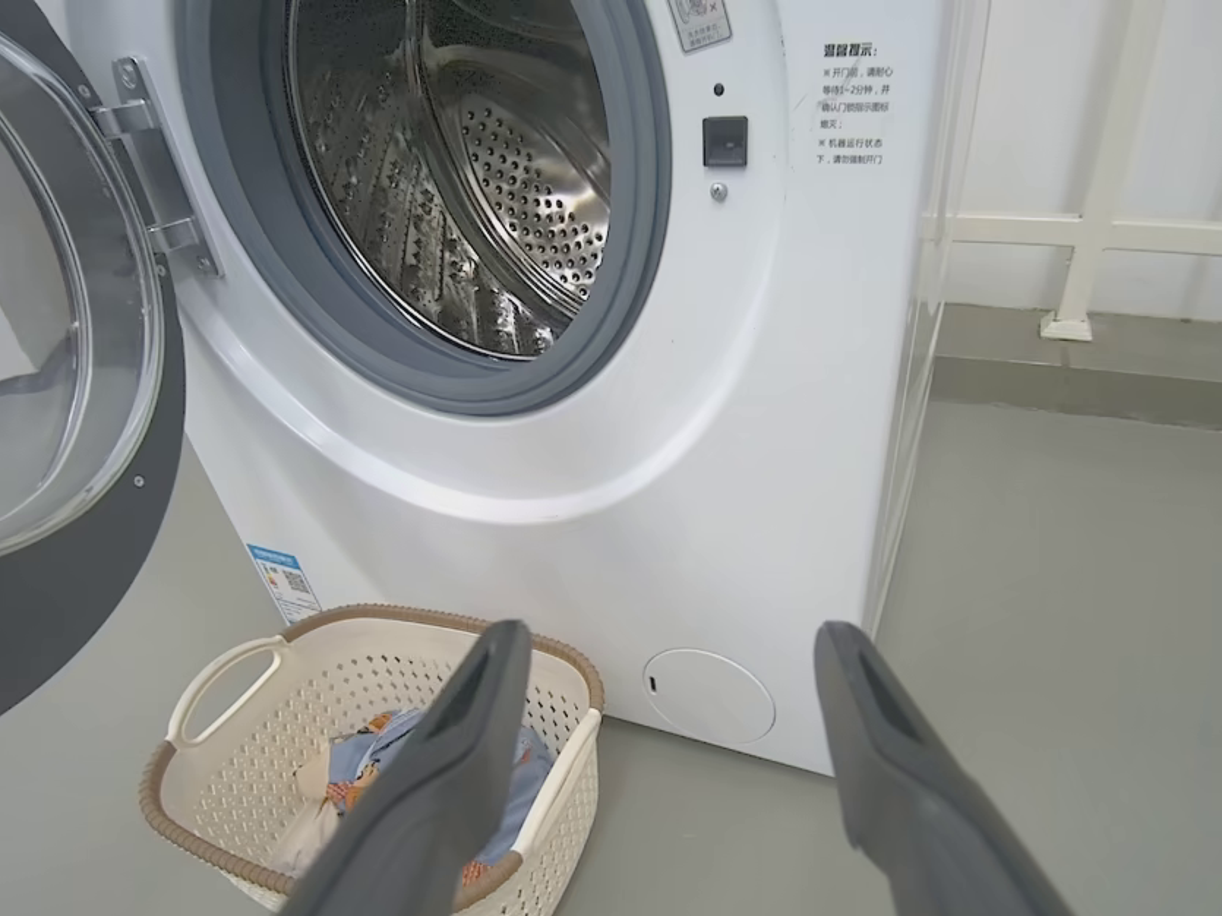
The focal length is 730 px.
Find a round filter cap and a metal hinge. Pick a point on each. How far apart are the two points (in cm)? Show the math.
Round filter cap: at (709, 694), depth ≈ 54.8 cm
Metal hinge: at (154, 177), depth ≈ 46.3 cm
Offset across the image ≈ 51.2 cm
Depth offset = 54.8 − 46.3 = 8.5 cm
Straight-line distance = √(offset across the image² + depth offset²) = √(51.2² + 8.5²) = 51.9 cm
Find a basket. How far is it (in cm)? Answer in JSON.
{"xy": [210, 792], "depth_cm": 50.3}
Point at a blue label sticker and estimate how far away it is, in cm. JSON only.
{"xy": [286, 578], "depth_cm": 69.4}
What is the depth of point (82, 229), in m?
0.434
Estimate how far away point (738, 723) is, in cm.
55.6
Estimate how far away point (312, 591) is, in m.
0.687
